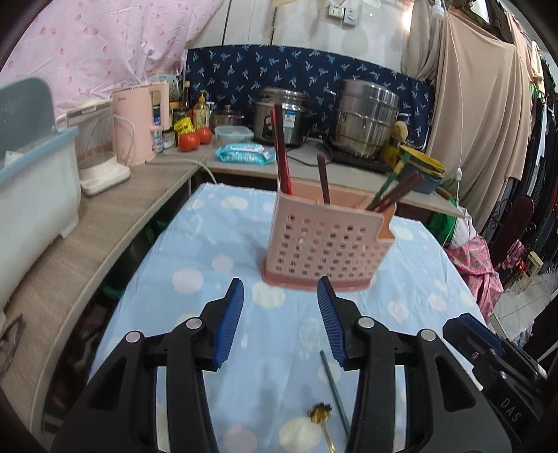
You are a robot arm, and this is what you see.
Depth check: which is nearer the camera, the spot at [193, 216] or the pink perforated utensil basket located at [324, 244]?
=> The pink perforated utensil basket located at [324, 244].
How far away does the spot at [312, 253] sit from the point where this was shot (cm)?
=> 28.3cm.
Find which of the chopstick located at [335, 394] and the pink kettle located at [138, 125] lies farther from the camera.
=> The pink kettle.
